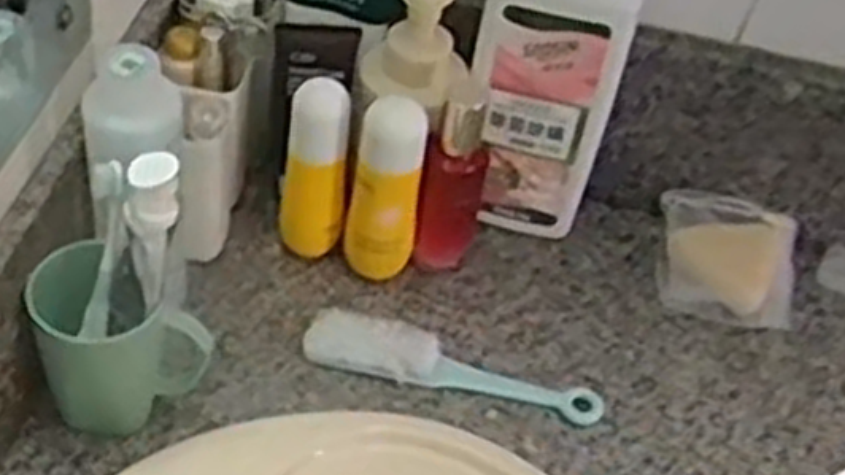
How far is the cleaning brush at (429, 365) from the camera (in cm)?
83.6
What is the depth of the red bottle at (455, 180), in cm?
85.7
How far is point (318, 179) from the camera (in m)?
0.84
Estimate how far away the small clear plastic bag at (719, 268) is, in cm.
89.6
